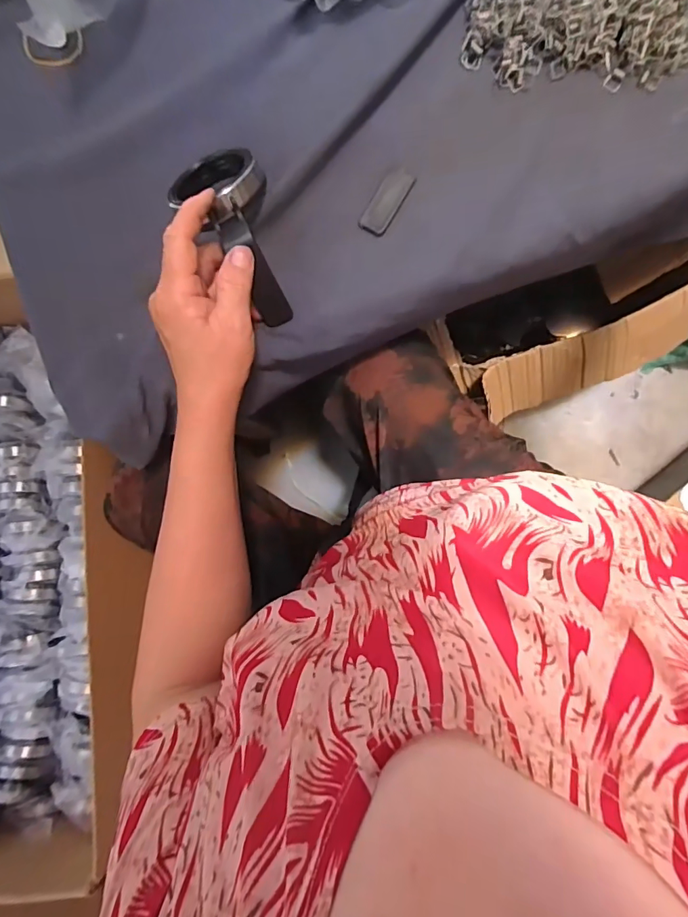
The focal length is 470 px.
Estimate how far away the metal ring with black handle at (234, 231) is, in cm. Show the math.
Edge pixels: (179, 176), (292, 318)
True size ≈ 12.9 cm
Apparent size = √((292 − 179)² + (318 − 176)²) = 181 px
Depth = focal length × true size / apparent size = 470 × 12.9 / 181 = 33.5 cm
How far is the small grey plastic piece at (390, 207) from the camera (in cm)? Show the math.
Edge pixels: (405, 170), (367, 233)
True size ≈ 5.5 cm
Apparent size = √((405 − 367)² + (233 − 170)²) = 74 px
Depth = focal length × true size / apparent size = 470 × 5.5 / 74 = 34.9 cm
